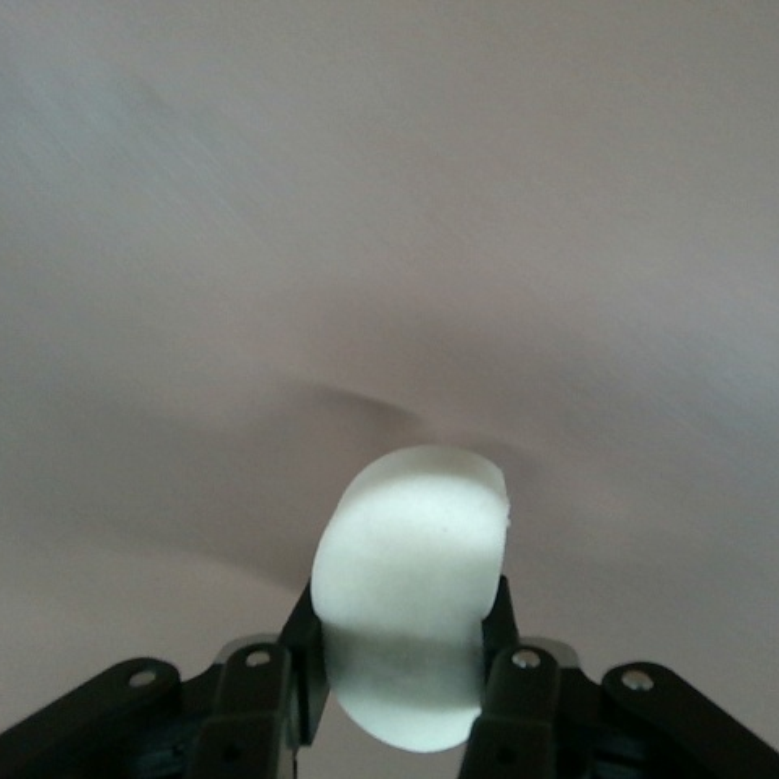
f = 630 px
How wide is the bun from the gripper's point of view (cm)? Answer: 4 centimetres
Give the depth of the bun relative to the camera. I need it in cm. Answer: 13 centimetres
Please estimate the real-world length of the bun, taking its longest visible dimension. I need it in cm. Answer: 6 centimetres
